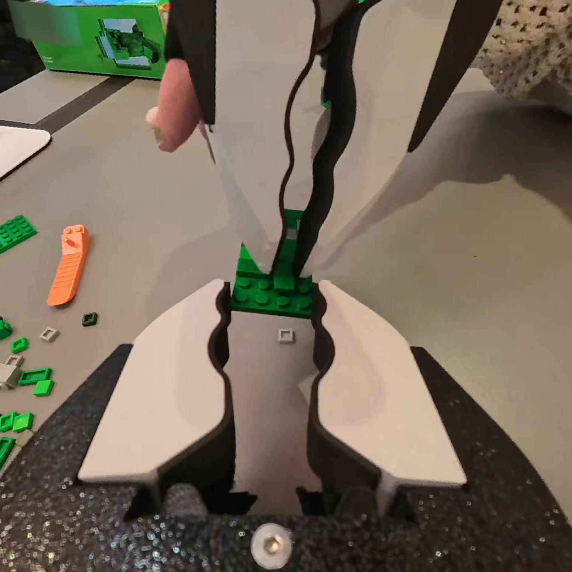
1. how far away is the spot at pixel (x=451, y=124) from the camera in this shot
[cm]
32.3 cm
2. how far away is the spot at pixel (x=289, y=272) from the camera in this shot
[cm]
13.9 cm
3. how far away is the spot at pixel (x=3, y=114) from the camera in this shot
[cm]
44.2 cm
